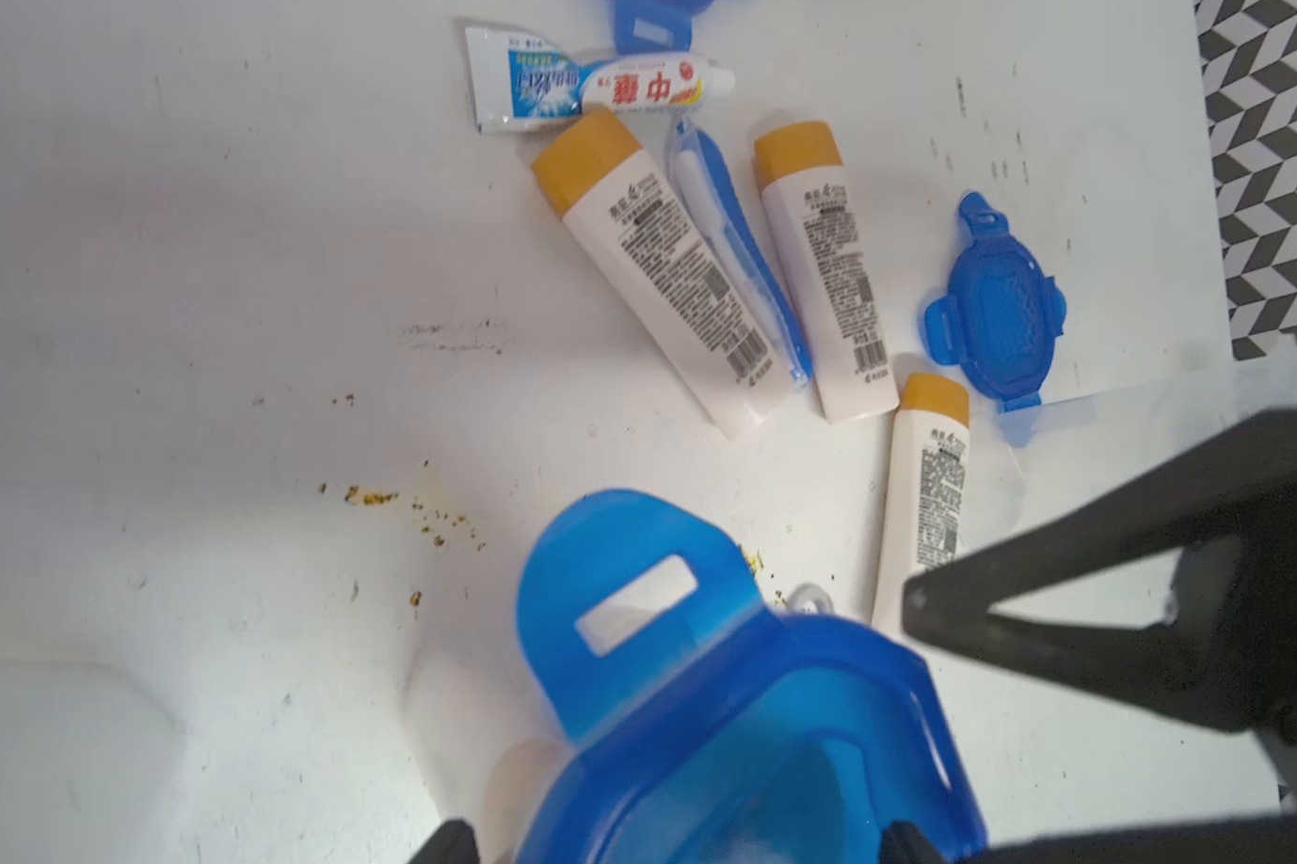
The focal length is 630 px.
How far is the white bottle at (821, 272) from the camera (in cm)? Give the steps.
True size ≈ 3.4 cm
Opposite edges: (787, 281), (862, 262)
Size in the image = √((862 - 787)² + (281 - 262)²) = 77 px
Depth = focal length · true size / size in the image = 630 · 3.4 / 77 = 27.8 cm
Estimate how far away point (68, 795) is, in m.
0.16
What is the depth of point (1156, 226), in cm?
45.5
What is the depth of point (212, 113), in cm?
18.5
